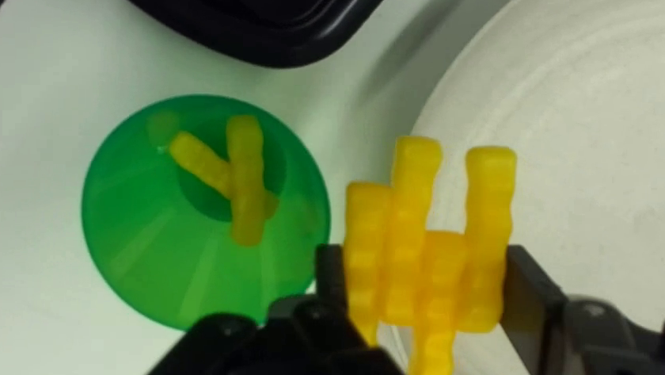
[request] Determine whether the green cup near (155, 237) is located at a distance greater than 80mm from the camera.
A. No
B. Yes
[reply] B
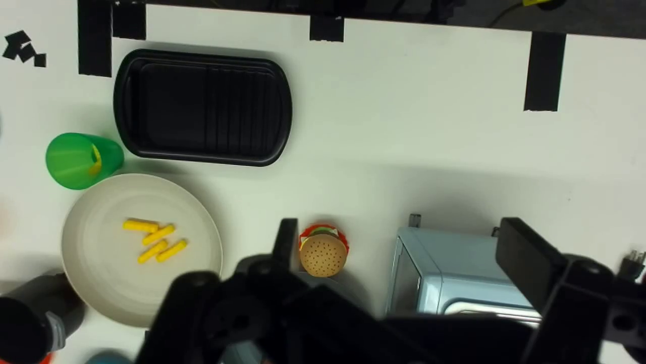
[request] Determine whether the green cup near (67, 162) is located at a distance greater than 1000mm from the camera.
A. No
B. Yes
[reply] A
